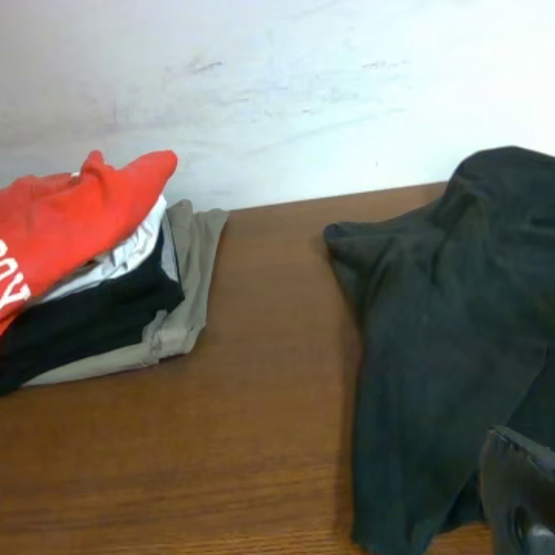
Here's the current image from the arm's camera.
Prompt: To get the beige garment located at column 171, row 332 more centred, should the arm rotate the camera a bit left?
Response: yes

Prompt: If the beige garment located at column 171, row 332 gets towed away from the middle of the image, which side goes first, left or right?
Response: left

